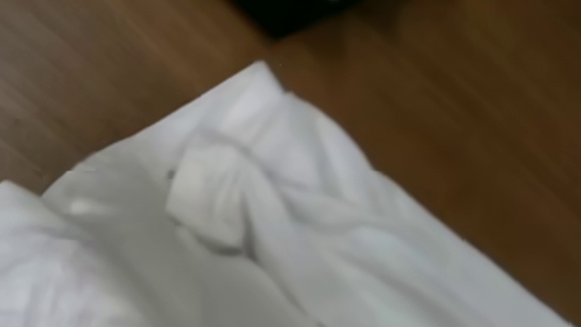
<question>is the camera less than 700 mm away from the white cloth at x=334, y=317
Reply YES or NO.</question>
<answer>YES</answer>
<question>I want to know how far pixel x=568, y=40 is from the camera. Answer in millimeters. Number only.</question>
<answer>487</answer>
<question>From the camera, how far is pixel x=390, y=242 (millimeters)? Number only.</question>
<answer>343</answer>
<question>Pixel x=382, y=298 or pixel x=509, y=188, farther from camera?</question>
<answer>pixel x=509, y=188</answer>
<question>how far between pixel x=390, y=242 and the white cloth at x=334, y=317
Answer in millimeters. Number only.</question>
<answer>59</answer>
<question>What's the camera's distance to pixel x=40, y=181 (millimeters)? Number only.</question>
<answer>277</answer>
<question>what is distance of pixel x=420, y=224 to the camera
Answer in millimeters. Number only.</question>
<answer>361</answer>
